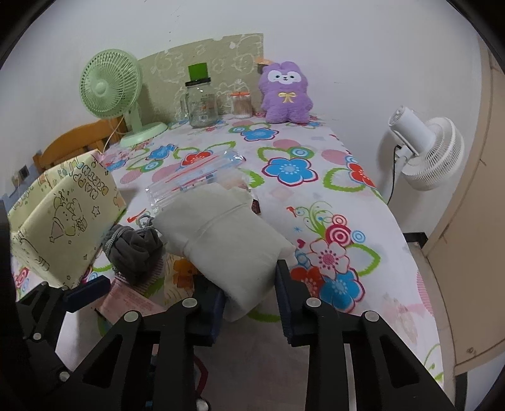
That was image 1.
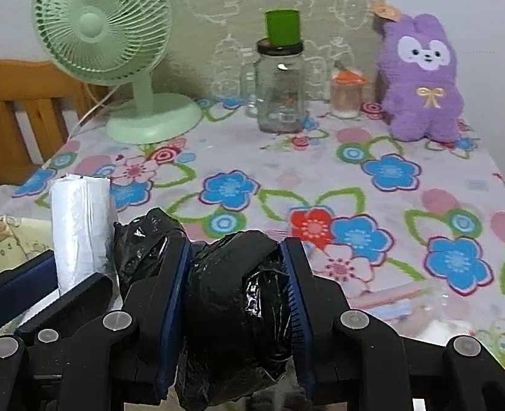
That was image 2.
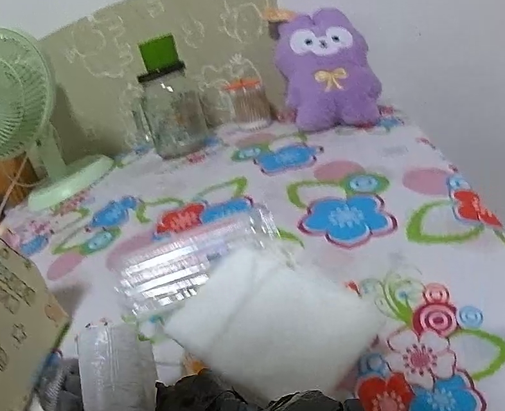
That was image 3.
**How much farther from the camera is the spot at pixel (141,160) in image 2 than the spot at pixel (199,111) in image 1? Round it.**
0.09 m

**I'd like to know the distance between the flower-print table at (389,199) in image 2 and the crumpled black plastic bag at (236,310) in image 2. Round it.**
0.39 m

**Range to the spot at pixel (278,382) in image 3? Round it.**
0.15 m

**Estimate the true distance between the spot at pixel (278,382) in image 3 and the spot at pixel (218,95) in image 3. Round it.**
0.62 m

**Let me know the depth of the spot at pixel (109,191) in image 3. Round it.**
0.56 m

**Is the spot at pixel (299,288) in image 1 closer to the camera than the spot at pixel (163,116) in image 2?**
yes

